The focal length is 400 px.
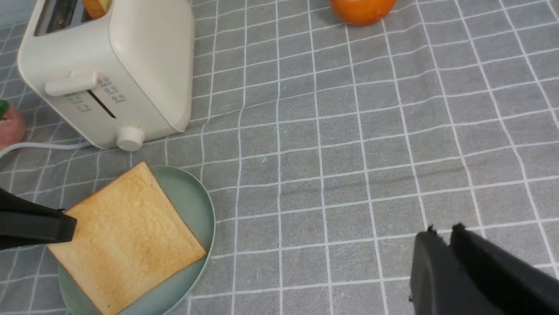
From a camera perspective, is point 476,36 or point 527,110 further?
point 476,36

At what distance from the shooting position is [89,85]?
39.9cm

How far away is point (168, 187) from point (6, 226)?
18.3 centimetres

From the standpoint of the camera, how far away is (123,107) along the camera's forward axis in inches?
17.69

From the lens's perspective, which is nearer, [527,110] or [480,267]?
[480,267]

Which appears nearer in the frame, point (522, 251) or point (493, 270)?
point (493, 270)

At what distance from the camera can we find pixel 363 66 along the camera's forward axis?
19.78 inches

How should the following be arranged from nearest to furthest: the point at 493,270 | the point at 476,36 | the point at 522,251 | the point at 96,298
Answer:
1. the point at 493,270
2. the point at 522,251
3. the point at 96,298
4. the point at 476,36

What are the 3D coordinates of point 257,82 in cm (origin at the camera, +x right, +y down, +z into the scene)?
(-4.1, -11.2, 53.9)

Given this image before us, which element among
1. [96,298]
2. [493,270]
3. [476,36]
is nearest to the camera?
[493,270]

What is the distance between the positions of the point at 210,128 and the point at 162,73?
9.0 centimetres

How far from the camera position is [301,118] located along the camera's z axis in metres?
0.484

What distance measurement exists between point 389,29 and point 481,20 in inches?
4.33

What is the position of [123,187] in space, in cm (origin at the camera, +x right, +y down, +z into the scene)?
(-17.8, 2.5, 43.0)

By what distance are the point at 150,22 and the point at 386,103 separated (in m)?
0.285

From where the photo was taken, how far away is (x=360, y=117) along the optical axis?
0.466m

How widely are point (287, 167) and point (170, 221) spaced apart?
141 mm

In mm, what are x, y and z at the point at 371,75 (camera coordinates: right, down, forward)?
(104, -110, 491)

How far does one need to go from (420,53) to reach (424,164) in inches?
6.14

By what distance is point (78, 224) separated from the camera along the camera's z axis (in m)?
0.414

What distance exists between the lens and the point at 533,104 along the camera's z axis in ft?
1.364

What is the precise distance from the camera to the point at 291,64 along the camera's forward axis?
540 millimetres

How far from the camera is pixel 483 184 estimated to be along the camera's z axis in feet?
1.271
